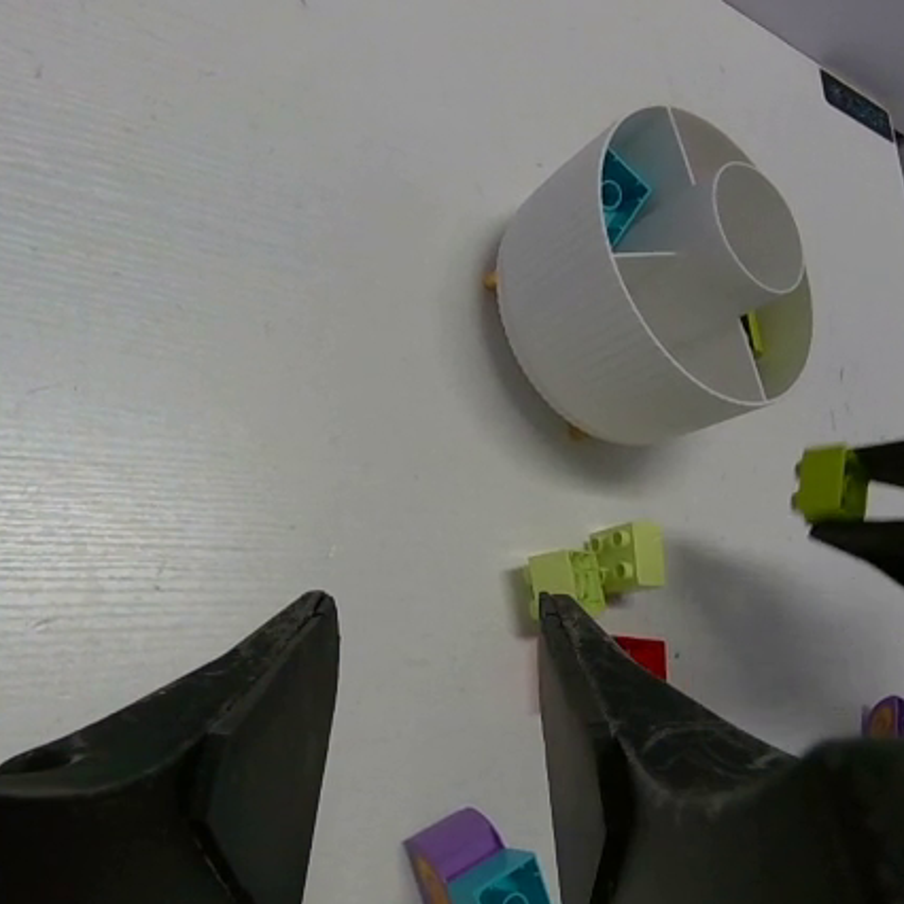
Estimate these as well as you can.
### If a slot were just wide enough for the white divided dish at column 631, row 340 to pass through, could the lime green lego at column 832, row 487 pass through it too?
Yes.

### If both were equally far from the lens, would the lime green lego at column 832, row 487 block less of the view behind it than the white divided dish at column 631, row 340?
Yes.

